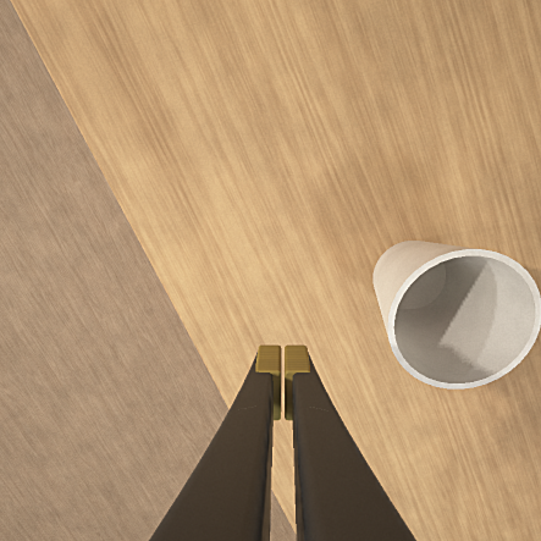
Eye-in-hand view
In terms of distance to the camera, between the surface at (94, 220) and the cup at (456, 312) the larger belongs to the surface at (94, 220).
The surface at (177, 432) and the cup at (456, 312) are 0.937 metres apart.
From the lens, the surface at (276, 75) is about 0.227 metres away.
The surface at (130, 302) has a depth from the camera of 0.912 metres.
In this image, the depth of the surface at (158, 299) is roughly 0.908 metres.
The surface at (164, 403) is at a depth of 0.980 metres.
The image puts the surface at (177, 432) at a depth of 1.001 metres.
